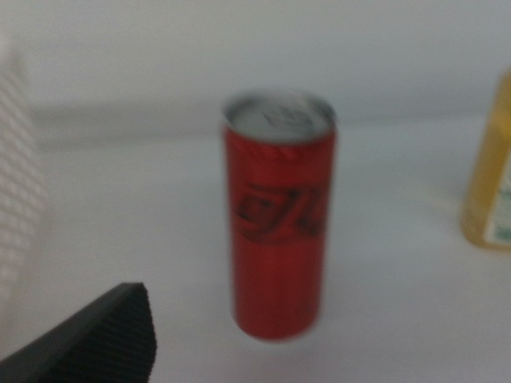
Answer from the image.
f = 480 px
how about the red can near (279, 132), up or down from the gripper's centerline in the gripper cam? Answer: up
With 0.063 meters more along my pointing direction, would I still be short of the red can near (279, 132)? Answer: yes
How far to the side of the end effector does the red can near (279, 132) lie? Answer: left: 0.022 meters
